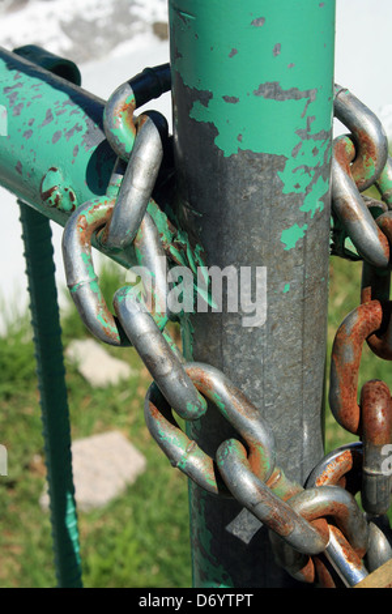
**What's the depth of the white rock @ (102, 469) in this frame? A rough figure will do.**
roughly 2.2 meters

